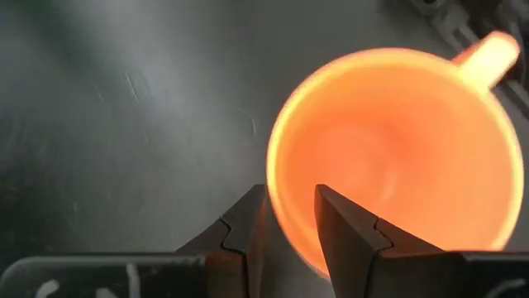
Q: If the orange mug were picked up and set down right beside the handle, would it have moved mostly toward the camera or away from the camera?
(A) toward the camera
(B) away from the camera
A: A
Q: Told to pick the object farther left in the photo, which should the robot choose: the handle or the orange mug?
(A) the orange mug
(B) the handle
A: A
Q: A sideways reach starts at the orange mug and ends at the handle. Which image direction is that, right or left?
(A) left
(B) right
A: B
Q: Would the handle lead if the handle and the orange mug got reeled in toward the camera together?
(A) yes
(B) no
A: A
